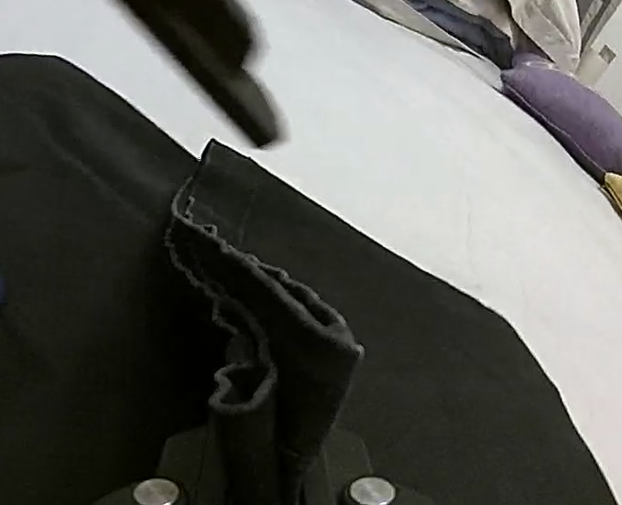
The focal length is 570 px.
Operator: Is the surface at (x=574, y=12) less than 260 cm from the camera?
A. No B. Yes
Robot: B
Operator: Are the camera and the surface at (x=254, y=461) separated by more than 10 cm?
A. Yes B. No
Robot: B
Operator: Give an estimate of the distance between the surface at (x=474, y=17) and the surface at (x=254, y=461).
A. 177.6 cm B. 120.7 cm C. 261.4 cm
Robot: B
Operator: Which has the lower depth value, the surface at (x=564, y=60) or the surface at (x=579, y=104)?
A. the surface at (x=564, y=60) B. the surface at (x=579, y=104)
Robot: B
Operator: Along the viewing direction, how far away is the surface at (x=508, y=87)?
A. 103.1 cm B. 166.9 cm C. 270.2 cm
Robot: A
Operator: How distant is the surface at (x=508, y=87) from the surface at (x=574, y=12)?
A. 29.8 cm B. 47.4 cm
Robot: B
